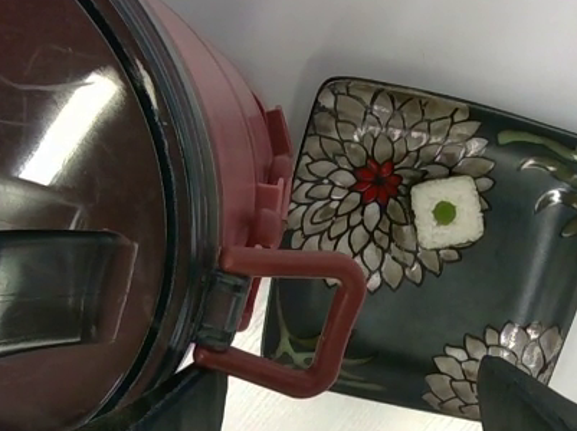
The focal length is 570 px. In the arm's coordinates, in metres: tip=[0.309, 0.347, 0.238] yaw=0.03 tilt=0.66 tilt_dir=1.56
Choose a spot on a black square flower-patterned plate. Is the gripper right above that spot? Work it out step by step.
Black square flower-patterned plate: pixel (500, 295)
Where the gripper would land: (350, 368)
Offset right in the picture ≈ 0.102 m
Offset up in the picture ≈ -0.030 m, ignoring height (the point only appears above the landing spot because of the viewpoint)
Picture right, in the arm's axes = (cos(yaw), sin(yaw)) = (cos(0.03), sin(0.03)) = (1.000, 0.030)
Picture up, in the arm's axes = (-sin(yaw), cos(yaw)) = (-0.030, 1.000)
Move = offset right × picture right + offset up × picture up = 0.102 × (1.000, 0.030) + (-0.030) × (-0.030, 1.000) = (0.103, -0.027) m
Target = tip + move = (0.309, 0.347) + (0.103, -0.027) = (0.412, 0.320) m
Length of the move = √(0.103² + (-0.027)²) = 0.106 m
Lined up (within 0.02 m)? 0.106 ≥ 0.02, so no
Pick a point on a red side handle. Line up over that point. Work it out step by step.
Red side handle: pixel (308, 382)
Where the gripper would land: (350, 368)
Offset right in the picture ≈ -0.011 m
Offset up in the picture ≈ -0.001 m
Picture right, in the arm's axes = (cos(yaw), sin(yaw)) = (cos(0.03), sin(0.03)) = (1.000, 0.030)
Picture up, in the arm's axes = (-sin(yaw), cos(yaw)) = (-0.030, 1.000)
Move = offset right × picture right + offset up × picture up = -0.011 × (1.000, 0.030) + (-0.001) × (-0.030, 1.000) = (-0.011, -0.001) m
Target = tip + move = (0.309, 0.347) + (-0.011, -0.001) = (0.298, 0.346) m
Length of the move = √((-0.011)² + (-0.001)²) = 0.011 m
Lined up to begin with (within 0.02 m)? 0.011 < 0.02, so yes
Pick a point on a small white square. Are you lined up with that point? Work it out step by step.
Small white square: pixel (445, 203)
Where the gripper would land: (350, 368)
Offset right in the picture ≈ 0.060 m
Offset up in the picture ≈ 0.032 m
Picture right, in the arm's axes = (cos(yaw), sin(yaw)) = (cos(0.03), sin(0.03)) = (1.000, 0.030)
Picture up, in the arm's axes = (-sin(yaw), cos(yaw)) = (-0.030, 1.000)
Move = offset right × picture right + offset up × picture up = 0.060 × (1.000, 0.030) + 0.032 × (-0.030, 1.000) = (0.059, 0.034) m
Target = tip + move = (0.309, 0.347) + (0.059, 0.034) = (0.368, 0.381) m
Length of the move = √(0.059² + 0.034²) = 0.068 m
Lined up (within 0.02 m)? 0.068 ≥ 0.02, so no
